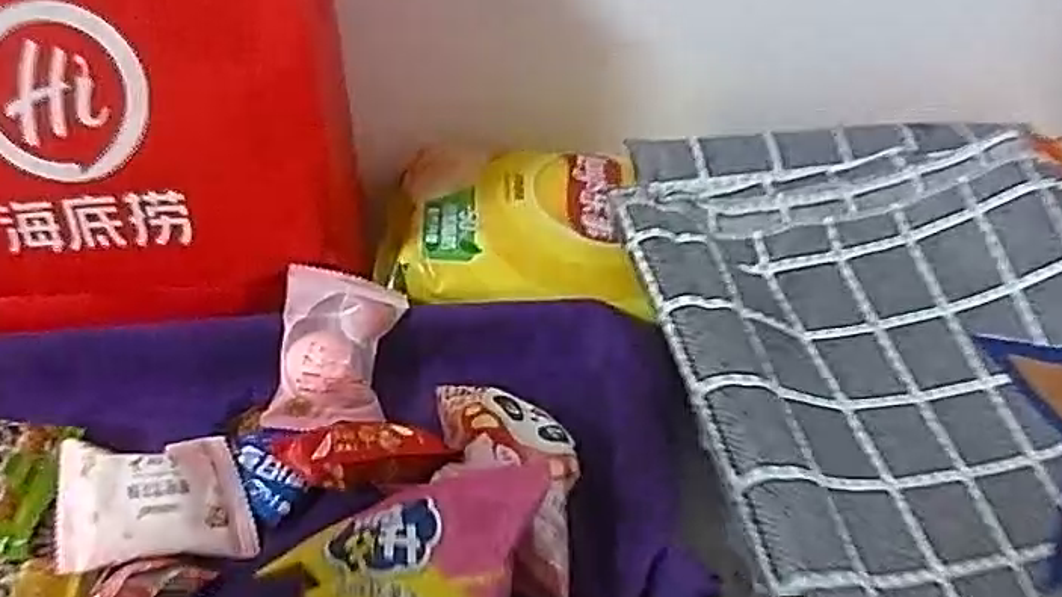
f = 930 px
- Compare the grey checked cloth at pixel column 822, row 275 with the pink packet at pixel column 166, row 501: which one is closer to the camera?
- The pink packet.
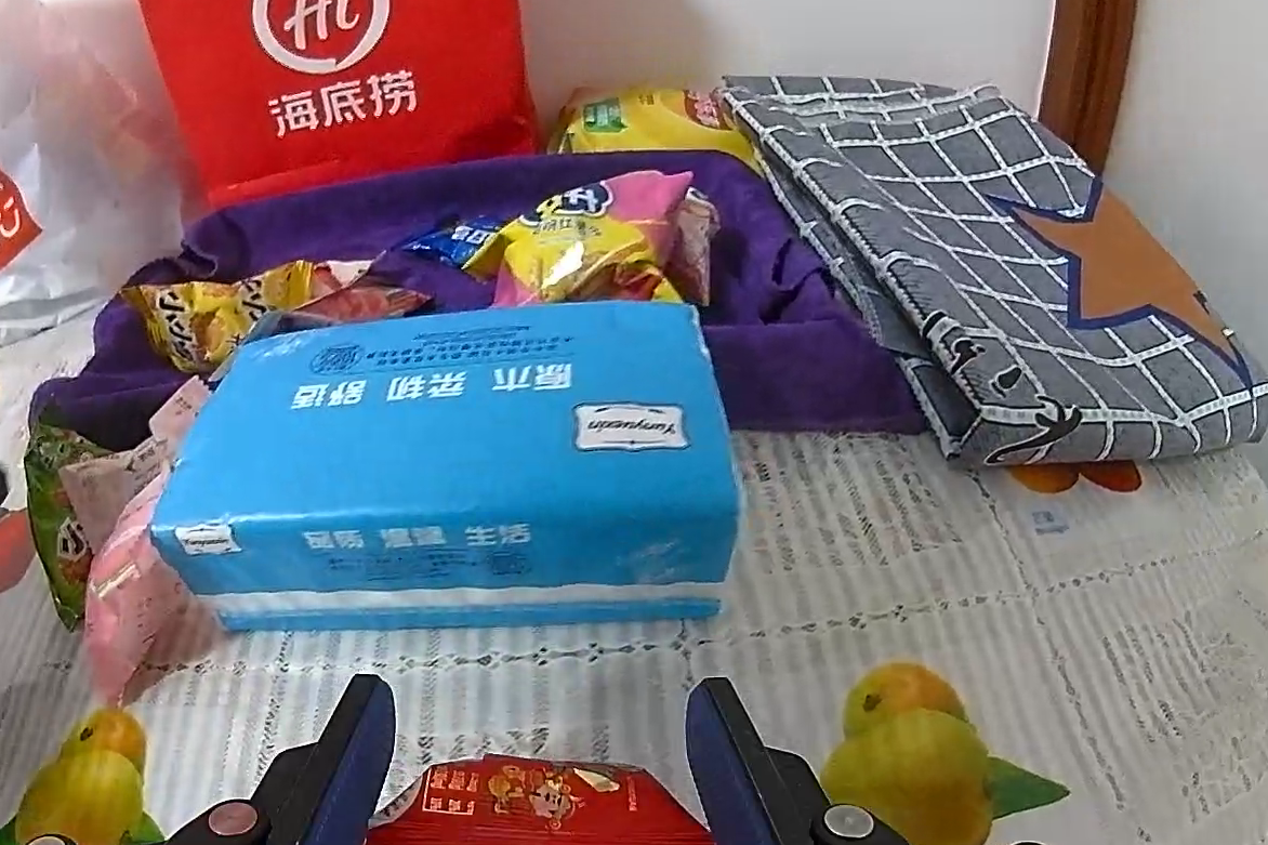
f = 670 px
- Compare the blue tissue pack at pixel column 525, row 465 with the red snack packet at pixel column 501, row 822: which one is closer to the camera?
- The red snack packet.
